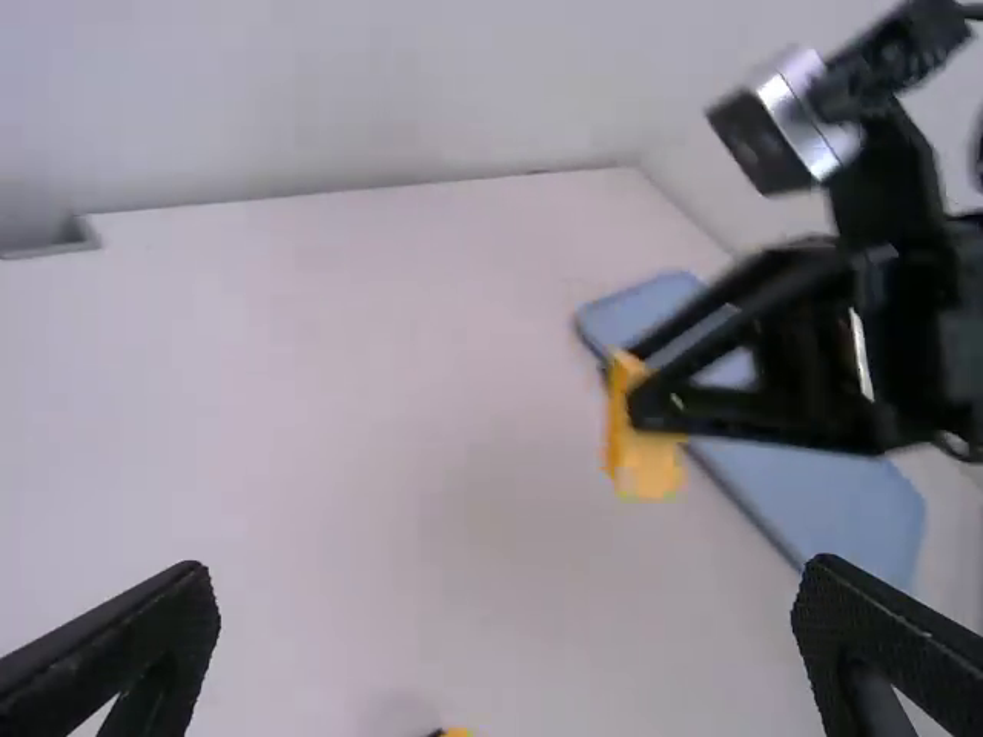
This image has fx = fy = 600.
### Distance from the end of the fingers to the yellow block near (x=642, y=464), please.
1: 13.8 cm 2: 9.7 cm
1

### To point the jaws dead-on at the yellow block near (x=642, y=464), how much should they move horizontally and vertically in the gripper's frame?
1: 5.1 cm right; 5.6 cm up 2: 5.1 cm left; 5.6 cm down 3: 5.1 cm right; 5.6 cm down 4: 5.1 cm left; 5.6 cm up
3

